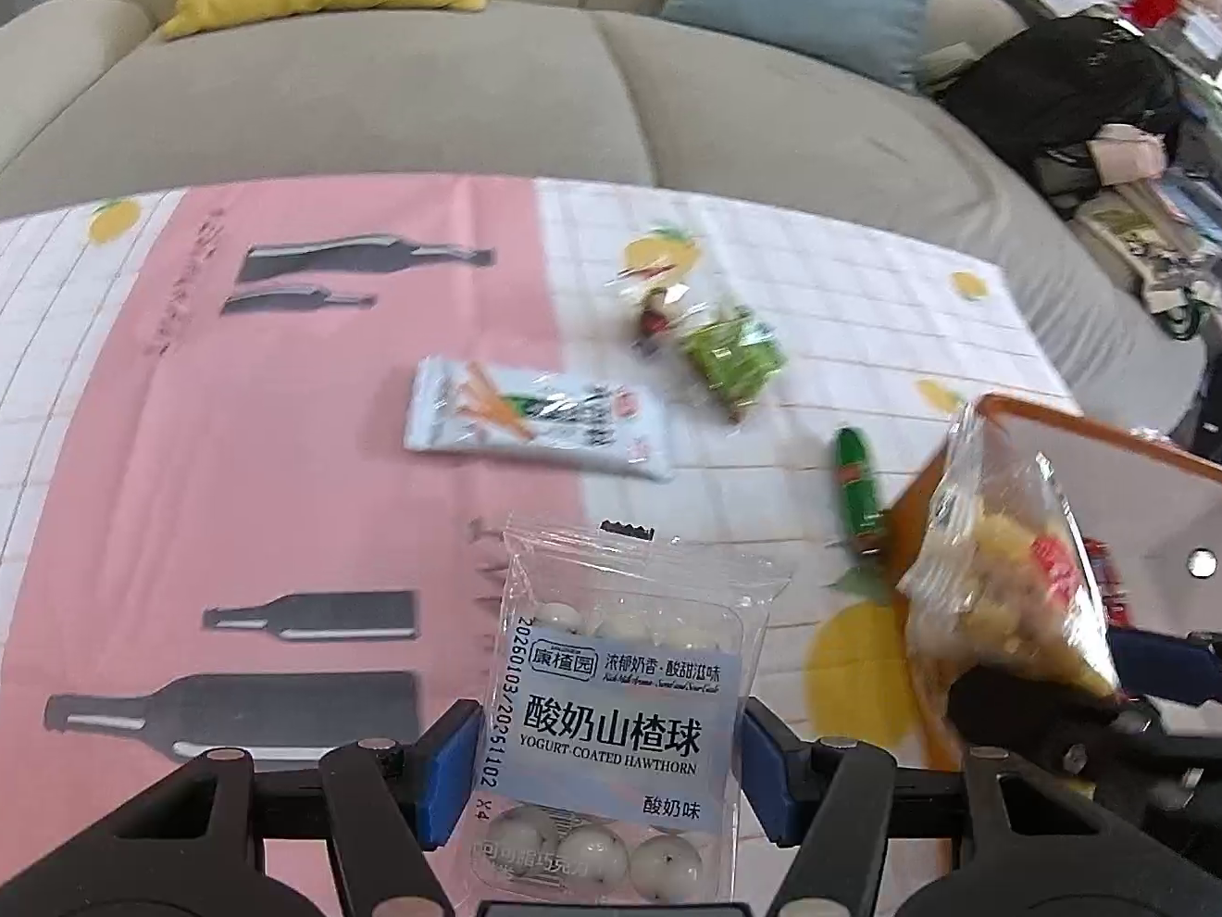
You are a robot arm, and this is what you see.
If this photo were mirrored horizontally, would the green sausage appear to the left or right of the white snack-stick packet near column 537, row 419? left
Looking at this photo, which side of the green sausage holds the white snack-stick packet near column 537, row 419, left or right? left
